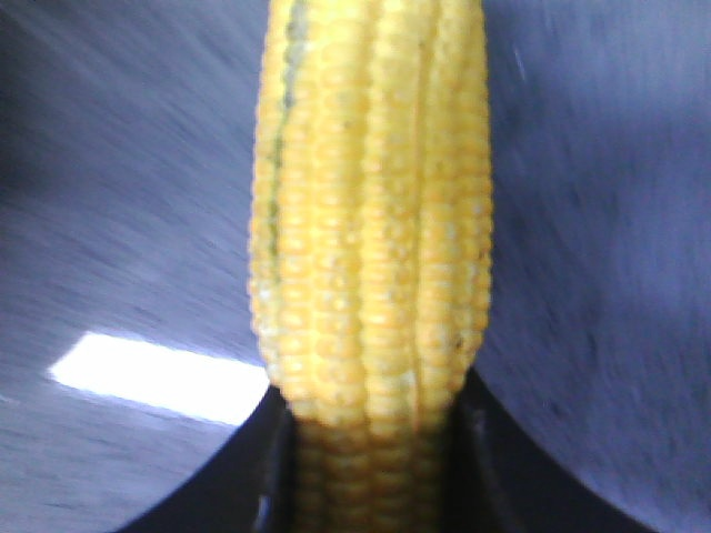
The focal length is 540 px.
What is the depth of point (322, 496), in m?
0.091
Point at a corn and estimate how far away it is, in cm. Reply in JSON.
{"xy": [371, 239], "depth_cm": 8.8}
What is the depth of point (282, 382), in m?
0.091
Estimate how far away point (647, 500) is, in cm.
19.4
